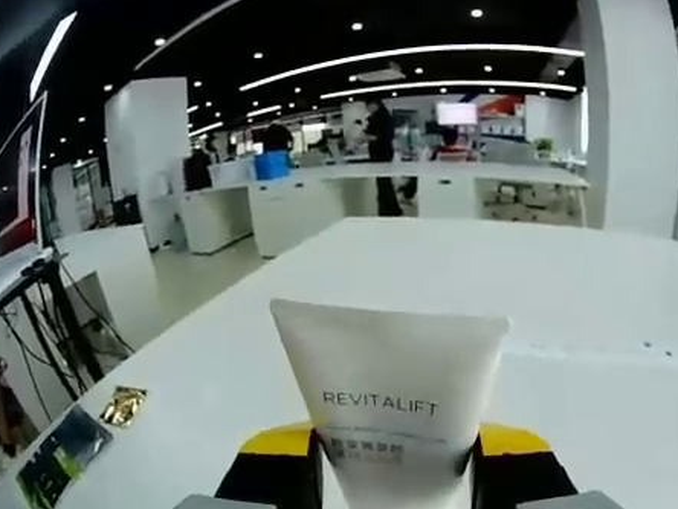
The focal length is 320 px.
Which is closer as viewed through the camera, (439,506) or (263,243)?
(439,506)

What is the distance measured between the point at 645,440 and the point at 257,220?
2.979 metres

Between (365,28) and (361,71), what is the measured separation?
1.689m

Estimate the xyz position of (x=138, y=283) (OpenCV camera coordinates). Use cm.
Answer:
(-123.1, 14.0, 168.7)

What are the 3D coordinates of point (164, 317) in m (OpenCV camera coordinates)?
(-1.157, 0.371, 1.867)

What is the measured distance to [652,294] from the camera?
345 mm

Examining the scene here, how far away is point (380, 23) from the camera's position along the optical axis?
3440mm

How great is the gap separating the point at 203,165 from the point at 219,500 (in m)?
3.672

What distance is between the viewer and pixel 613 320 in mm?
313

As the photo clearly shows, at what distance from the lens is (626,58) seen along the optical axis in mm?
1258

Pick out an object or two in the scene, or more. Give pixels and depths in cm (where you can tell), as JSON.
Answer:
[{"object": "gold packet", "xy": [122, 405]}, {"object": "Revitalift tube", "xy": [393, 434], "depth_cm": 7.8}, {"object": "desk", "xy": [622, 428], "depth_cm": 16.7}]

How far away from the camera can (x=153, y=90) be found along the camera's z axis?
3.410 metres

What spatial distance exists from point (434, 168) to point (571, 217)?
6.572ft

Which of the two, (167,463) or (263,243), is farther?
(263,243)

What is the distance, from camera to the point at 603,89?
5.003 ft

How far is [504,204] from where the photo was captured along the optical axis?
12.560 feet

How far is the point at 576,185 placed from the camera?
1.658 meters

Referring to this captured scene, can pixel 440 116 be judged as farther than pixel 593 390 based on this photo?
Yes
